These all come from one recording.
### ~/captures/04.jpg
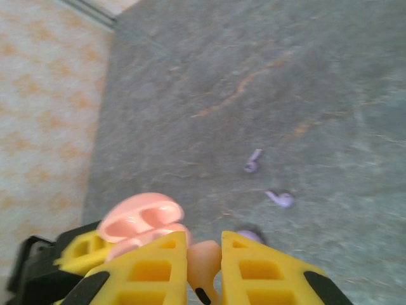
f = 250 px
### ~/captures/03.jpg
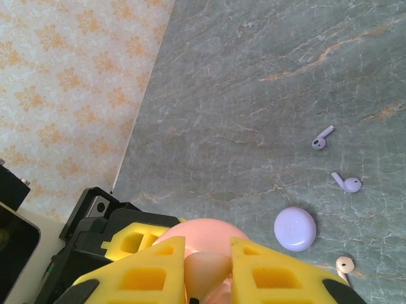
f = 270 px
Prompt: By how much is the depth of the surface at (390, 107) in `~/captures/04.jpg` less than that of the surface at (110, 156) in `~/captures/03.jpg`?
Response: 51.6 cm

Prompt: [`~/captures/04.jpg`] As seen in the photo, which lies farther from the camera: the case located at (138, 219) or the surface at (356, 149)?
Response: the surface at (356, 149)

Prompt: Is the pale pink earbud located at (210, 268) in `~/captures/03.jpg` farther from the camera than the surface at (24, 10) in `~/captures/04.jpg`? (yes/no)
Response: no

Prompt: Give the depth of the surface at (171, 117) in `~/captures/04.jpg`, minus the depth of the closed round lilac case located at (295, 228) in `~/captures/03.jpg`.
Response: 15.8 cm

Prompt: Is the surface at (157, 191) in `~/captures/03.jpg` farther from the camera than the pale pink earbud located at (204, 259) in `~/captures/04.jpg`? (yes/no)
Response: yes

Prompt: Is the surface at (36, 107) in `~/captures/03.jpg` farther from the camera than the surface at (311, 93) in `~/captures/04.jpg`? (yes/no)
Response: yes

